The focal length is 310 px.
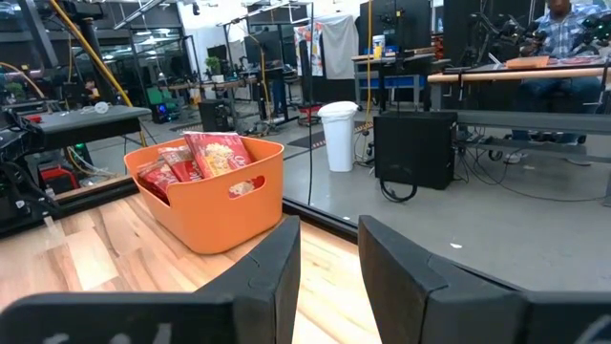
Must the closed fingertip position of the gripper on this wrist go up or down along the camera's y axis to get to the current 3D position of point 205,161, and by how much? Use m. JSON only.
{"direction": "up", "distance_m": 0.037}

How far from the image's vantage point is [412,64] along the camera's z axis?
2.726m

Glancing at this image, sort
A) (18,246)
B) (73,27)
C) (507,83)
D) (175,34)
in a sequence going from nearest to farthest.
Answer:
(18,246)
(73,27)
(507,83)
(175,34)

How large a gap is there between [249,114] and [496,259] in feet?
13.524

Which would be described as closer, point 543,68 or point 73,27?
point 73,27

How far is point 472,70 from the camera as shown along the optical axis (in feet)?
7.721

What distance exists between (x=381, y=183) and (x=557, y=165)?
155.9 centimetres

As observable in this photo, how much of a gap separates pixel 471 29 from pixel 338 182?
5.822 feet

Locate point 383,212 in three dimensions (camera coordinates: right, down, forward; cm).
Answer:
(57.6, 27.5, 222.0)

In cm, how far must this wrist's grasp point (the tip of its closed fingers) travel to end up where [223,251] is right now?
36.0

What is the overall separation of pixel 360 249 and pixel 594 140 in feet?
11.285

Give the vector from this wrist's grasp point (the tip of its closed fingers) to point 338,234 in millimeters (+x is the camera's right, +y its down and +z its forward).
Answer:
(40, 68, 333)

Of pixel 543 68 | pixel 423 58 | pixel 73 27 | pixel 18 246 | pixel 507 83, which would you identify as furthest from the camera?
pixel 423 58

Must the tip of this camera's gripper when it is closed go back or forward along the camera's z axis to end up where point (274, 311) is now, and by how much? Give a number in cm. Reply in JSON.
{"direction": "back", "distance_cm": 5.1}

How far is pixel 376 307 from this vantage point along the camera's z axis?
3.43 inches

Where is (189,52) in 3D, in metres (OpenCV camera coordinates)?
(-1.872, -2.012, 5.057)

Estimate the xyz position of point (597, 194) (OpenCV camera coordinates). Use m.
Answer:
(2.037, 0.139, 2.117)

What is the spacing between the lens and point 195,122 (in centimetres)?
515.8

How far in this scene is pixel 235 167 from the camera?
1.616 feet

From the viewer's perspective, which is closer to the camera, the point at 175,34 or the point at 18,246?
the point at 18,246

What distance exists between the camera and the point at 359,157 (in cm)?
326.5

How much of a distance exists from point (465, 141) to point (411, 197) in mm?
671

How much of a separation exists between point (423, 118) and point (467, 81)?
43.8 cm

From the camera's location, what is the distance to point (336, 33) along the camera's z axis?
501.4 centimetres

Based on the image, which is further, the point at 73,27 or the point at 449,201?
the point at 449,201

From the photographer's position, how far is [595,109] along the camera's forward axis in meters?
2.193

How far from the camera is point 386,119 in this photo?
240.4 centimetres
